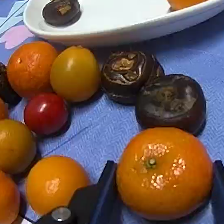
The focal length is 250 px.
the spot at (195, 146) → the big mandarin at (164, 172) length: 1.9 centimetres
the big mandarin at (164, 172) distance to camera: 10.0 centimetres
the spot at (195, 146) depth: 10.6 centimetres
